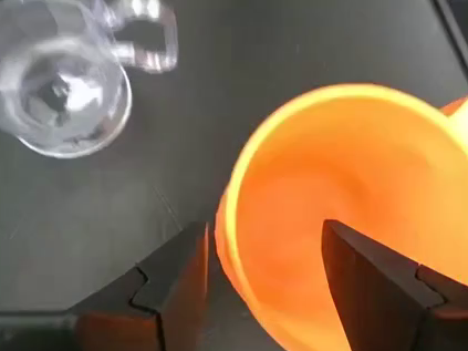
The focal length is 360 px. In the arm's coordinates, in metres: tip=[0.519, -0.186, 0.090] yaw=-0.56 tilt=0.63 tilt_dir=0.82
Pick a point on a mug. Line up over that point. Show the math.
Mug: pixel (376, 195)
Going straight down, the gripper lands at: (232, 252)
Offset right in the image ≈ 0.060 m
Offset up in the image ≈ 0.023 m
Image right, in the arm's axes = (cos(yaw), sin(yaw)) = (cos(-0.56), sin(-0.56)) = (0.847, -0.531)
Image up, in the arm's axes = (-sin(yaw), cos(yaw)) = (0.531, 0.847)
Move = offset right · image right + offset up · image up = 0.060 · (0.847, -0.531) + 0.023 · (0.531, 0.847) = (0.063, -0.012) m
Goal = tip + move = (0.519, -0.186) + (0.063, -0.012) = (0.582, -0.198) m
Length of the move = √(0.063² + (-0.012)²) = 0.064 m
Lined up to begin with (within 0.02 m)? 0.064 ≥ 0.02, so no
